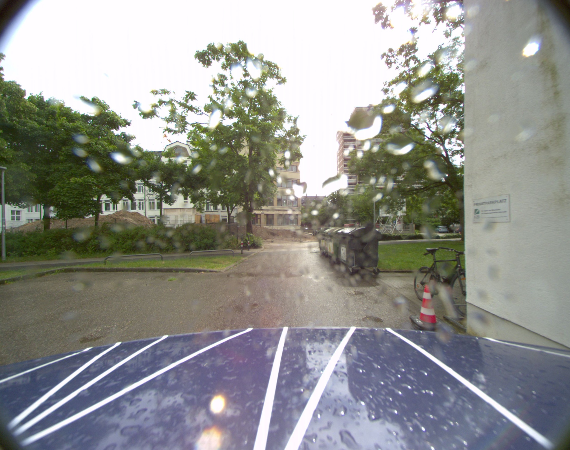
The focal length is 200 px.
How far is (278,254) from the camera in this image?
477 inches

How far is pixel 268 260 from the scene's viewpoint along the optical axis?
9877 millimetres

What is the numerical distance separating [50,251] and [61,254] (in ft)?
1.94

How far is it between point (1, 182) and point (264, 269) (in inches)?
572

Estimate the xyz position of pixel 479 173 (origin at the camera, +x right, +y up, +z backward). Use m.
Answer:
(2.21, 0.61, -2.29)

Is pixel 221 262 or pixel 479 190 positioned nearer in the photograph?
pixel 479 190

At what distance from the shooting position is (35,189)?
485 inches

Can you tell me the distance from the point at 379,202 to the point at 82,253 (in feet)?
68.4

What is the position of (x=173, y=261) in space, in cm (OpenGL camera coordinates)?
(-549, -168, -973)

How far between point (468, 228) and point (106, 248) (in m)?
15.4

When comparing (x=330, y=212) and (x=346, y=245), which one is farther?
(x=330, y=212)

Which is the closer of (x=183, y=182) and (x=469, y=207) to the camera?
(x=469, y=207)

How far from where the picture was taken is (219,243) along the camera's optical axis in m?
13.6

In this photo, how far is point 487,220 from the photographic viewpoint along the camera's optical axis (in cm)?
220

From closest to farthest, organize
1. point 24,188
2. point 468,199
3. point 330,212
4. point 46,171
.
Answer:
point 468,199
point 24,188
point 46,171
point 330,212

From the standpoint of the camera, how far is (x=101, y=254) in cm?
1160

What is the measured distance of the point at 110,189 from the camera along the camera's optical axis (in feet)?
40.1

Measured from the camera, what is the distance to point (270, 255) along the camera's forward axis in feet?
38.5

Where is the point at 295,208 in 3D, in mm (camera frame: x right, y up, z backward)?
(2159, 4325, -45390)

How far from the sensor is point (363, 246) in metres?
5.76

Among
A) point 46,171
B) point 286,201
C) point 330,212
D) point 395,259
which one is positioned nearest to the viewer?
point 395,259

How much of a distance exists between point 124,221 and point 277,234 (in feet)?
66.8

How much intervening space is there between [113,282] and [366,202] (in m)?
18.0
